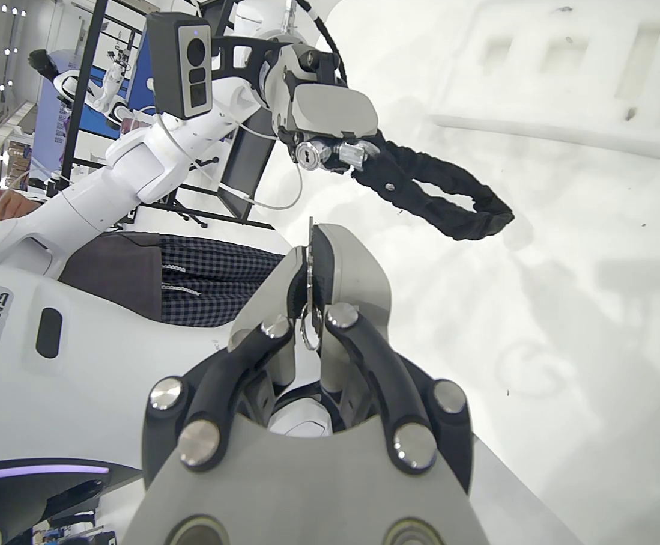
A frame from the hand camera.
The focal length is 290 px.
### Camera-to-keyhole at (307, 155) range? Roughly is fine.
18 centimeters

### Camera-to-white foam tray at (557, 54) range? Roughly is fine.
34 centimeters

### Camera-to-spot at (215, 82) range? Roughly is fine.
32 centimeters

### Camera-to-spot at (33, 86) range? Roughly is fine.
395 centimeters

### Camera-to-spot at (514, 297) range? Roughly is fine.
41 centimeters

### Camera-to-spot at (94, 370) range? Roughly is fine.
31 centimeters

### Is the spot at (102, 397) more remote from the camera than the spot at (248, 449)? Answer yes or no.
yes

